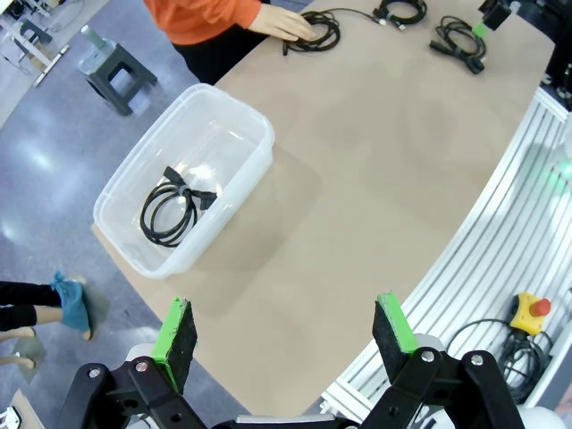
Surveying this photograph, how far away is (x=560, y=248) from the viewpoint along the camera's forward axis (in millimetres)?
603

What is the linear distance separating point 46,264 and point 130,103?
1.23m

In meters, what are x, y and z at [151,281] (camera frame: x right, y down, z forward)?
(-0.264, 0.121, 0.602)

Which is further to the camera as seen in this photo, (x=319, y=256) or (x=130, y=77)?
(x=130, y=77)

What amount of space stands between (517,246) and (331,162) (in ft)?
1.64

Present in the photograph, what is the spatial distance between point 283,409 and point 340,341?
160 mm

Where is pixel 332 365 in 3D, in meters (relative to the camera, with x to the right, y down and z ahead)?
(0.084, 0.248, 0.512)

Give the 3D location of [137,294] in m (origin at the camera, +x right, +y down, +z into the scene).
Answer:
(-0.776, 0.388, 1.566)

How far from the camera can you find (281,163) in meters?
0.62

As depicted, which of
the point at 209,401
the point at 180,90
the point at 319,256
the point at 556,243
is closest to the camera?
the point at 319,256

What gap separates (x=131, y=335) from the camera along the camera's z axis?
151.3 cm

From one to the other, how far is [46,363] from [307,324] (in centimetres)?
203.1

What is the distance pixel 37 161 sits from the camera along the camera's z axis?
1980 millimetres

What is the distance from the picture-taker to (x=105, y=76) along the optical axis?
1559 millimetres

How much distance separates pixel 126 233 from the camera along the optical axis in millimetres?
582

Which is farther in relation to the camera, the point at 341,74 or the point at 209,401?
the point at 209,401

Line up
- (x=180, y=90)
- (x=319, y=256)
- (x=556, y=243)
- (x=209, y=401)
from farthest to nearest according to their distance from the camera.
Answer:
(x=180, y=90)
(x=209, y=401)
(x=556, y=243)
(x=319, y=256)

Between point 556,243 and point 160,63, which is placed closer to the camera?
point 556,243

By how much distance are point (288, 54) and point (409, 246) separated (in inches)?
19.79

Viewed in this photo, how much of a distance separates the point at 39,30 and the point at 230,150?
3.34 meters

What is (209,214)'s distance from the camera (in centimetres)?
49.8

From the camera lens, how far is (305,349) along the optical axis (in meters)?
0.53

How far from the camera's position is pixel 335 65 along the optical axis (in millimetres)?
656
